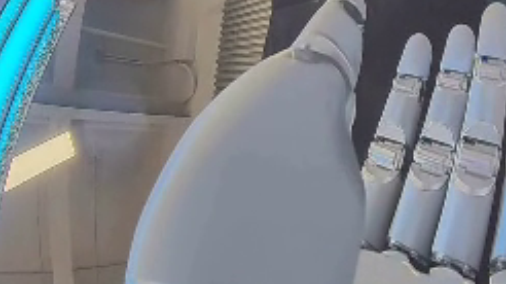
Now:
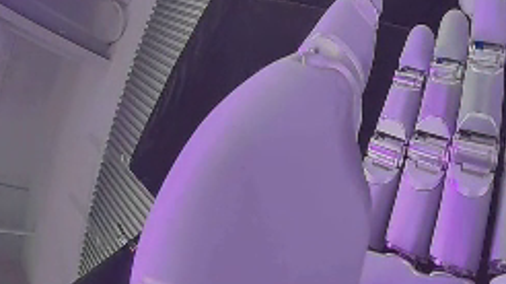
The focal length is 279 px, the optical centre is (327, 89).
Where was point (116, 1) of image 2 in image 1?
[181, 61]
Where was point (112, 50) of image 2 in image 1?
[189, 107]
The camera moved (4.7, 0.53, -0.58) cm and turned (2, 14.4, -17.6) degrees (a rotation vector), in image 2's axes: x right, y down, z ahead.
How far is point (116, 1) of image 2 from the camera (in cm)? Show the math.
In image 1: (181, 61)
Lens distortion: too large to triangulate
Estimated depth ~ 134.8 cm
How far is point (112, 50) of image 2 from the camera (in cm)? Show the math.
In image 1: (189, 107)
Lens distortion: too large to triangulate
Estimated depth ~ 133.5 cm
